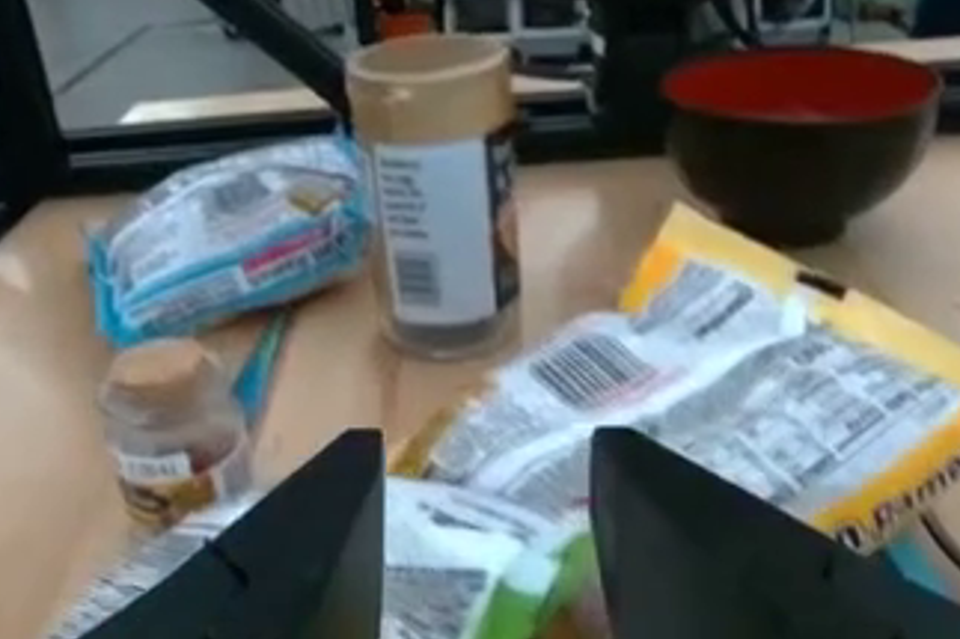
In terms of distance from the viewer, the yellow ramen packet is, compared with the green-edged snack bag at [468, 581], farther.
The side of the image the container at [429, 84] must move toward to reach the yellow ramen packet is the right.
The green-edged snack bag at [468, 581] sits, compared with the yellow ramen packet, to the left in the photo.
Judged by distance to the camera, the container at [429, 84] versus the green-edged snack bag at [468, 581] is farther.
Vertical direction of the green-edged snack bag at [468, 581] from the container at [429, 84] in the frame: down
